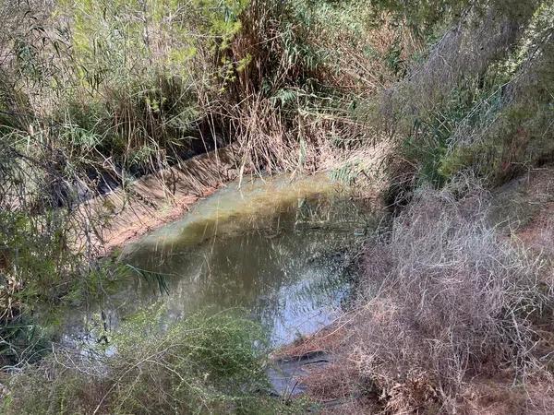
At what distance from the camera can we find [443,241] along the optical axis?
4.70 metres

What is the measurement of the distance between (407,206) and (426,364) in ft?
8.75

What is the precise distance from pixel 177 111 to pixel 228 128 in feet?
3.58

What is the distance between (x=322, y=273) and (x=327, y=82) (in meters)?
4.41

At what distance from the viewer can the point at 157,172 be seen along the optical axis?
8.70 m

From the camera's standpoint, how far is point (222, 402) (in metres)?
3.06

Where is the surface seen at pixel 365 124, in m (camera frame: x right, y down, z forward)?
(1.13, -1.07, 8.54)

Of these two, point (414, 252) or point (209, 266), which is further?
point (209, 266)

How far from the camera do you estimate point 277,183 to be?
961 cm

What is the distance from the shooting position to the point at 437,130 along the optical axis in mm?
7328

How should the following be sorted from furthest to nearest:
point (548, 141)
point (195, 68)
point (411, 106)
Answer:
1. point (195, 68)
2. point (411, 106)
3. point (548, 141)

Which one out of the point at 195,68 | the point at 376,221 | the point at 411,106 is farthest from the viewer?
the point at 195,68

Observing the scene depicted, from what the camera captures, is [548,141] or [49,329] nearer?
[49,329]

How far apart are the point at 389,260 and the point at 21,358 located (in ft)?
8.86

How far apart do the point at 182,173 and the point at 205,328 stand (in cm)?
597

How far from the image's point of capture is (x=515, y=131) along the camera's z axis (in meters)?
5.49

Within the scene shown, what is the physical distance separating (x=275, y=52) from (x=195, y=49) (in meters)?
1.51

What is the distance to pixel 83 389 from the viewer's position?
296 cm

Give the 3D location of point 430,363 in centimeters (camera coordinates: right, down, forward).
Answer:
(91, 93, 396)

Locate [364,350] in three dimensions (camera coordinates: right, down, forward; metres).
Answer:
(0.54, 0.89, 4.16)

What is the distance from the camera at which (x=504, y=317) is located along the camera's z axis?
4055mm

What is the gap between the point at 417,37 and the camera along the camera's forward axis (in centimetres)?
853

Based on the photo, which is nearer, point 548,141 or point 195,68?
point 548,141
